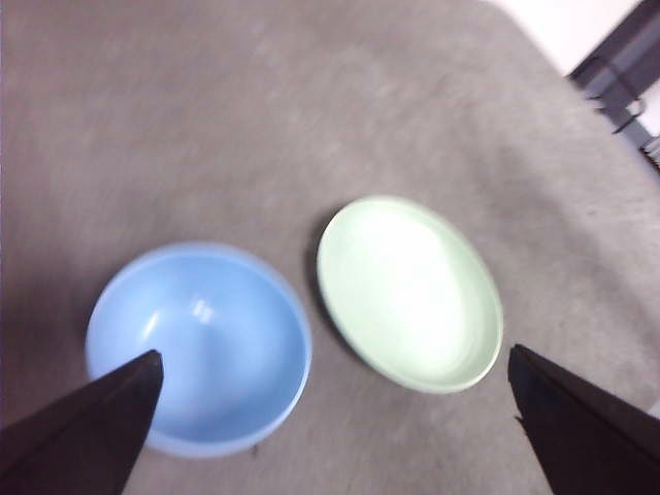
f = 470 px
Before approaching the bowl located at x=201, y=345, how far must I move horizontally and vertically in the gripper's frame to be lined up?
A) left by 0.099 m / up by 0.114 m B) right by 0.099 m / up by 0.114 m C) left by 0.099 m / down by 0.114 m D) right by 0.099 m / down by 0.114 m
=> C
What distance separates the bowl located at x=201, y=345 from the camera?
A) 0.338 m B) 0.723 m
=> A
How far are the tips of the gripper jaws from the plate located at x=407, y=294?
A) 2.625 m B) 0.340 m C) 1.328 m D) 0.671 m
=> B
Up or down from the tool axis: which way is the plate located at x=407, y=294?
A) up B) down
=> B
